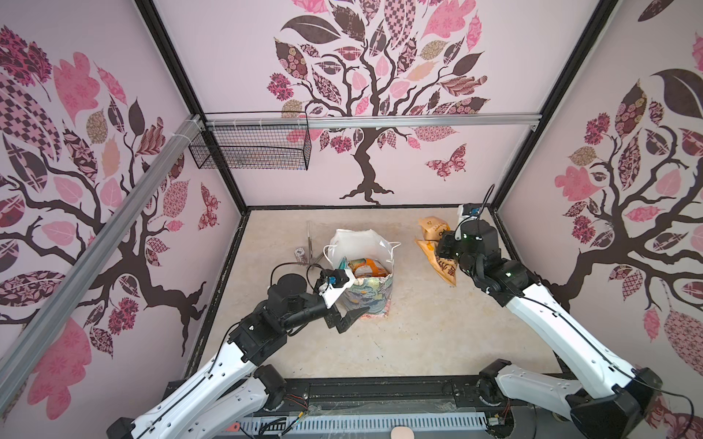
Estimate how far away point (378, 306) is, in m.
0.82
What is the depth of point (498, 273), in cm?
51.1
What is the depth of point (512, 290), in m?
0.48
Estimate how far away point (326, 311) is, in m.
0.59
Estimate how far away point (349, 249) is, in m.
0.91
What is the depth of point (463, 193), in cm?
124.0
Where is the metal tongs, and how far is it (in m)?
(309, 241), 1.094 m
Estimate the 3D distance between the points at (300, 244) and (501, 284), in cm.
79.7
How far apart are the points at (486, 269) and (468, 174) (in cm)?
76.0
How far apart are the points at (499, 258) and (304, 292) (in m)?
0.40
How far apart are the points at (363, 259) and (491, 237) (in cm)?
51.7
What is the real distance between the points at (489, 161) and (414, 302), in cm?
68.2
